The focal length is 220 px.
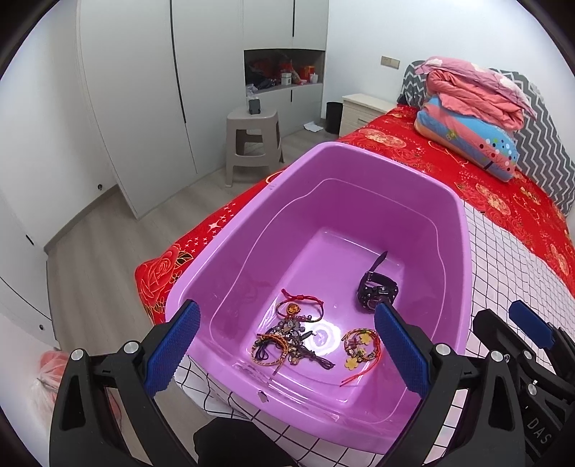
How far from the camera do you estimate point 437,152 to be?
2.697 ft

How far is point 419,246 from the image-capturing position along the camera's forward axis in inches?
13.63

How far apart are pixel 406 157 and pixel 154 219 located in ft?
4.66

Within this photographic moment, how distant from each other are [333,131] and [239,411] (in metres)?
2.26

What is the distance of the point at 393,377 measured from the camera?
208 millimetres

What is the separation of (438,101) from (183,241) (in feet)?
4.03

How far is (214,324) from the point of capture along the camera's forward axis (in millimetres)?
219

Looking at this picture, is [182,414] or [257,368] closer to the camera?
[257,368]

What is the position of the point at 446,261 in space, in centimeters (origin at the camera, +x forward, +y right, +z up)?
(23.3, 20.8, -2.8)

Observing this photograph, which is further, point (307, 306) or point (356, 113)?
point (356, 113)

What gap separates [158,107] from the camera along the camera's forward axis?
92.1cm

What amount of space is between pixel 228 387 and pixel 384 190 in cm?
35.2

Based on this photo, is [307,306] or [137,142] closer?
[307,306]

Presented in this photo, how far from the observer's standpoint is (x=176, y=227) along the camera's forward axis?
1188mm

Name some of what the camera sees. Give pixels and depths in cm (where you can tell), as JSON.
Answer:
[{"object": "red flowered bedspread", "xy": [467, 172], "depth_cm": 73.7}, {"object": "red cord bracelet", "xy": [302, 302]}, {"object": "grey stool", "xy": [253, 140], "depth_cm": 137.0}, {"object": "purple plastic tub", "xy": [464, 259], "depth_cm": 18.9}, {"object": "black watch", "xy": [377, 293], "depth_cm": 32.3}]

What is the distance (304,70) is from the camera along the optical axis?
1749mm

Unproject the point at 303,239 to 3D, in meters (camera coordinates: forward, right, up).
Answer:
(0.398, 0.027, 0.001)

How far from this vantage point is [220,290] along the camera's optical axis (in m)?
0.21
